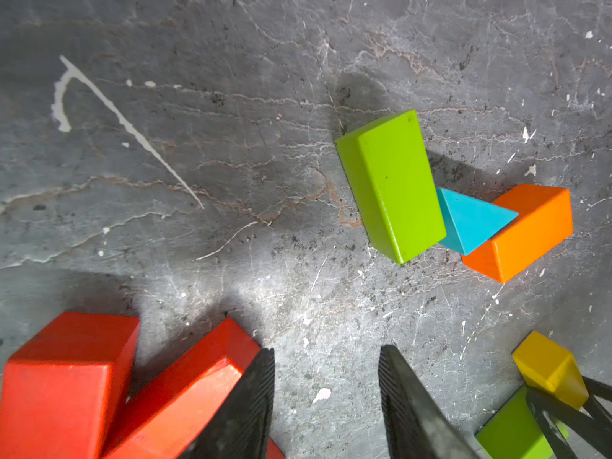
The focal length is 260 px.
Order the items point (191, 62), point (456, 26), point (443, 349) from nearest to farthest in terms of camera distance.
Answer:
point (191, 62) < point (456, 26) < point (443, 349)

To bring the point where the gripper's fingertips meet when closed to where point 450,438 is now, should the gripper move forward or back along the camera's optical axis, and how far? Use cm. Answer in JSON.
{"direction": "back", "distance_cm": 4.4}

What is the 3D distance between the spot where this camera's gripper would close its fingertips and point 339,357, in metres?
0.07

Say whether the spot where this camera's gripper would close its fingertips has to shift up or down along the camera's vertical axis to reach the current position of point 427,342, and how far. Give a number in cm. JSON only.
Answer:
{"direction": "down", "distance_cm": 2.6}

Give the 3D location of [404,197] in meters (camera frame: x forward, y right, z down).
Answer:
(0.112, 0.045, -0.014)

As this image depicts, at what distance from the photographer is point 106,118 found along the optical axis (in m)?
0.11

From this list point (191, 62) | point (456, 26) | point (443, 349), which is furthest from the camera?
point (443, 349)

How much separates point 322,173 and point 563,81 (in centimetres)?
17.8

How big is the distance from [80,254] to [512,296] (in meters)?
0.27

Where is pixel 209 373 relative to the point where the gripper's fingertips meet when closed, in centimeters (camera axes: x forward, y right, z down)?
(1.5, -4.7, 0.8)

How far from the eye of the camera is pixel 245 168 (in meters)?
0.12

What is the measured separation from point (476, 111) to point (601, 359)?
28.8 centimetres

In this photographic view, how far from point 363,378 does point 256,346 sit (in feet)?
0.25

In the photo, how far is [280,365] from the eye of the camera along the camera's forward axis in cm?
15.1

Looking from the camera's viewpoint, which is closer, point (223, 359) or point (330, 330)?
point (223, 359)

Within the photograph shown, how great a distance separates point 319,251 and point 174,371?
8.6 centimetres

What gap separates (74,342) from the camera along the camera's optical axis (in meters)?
0.11

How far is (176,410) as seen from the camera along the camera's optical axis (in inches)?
4.43

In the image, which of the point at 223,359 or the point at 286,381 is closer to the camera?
the point at 223,359

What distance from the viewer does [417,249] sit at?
0.12 metres

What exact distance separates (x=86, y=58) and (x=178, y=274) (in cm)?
8.7

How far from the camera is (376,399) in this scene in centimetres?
17.4

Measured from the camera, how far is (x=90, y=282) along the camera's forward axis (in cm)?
12.0

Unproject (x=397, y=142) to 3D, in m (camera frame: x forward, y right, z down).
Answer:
(0.105, 0.039, -0.035)

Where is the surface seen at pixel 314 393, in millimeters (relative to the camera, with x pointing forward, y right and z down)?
(161, 6, 94)

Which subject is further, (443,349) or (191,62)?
(443,349)

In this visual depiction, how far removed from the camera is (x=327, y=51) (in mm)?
119
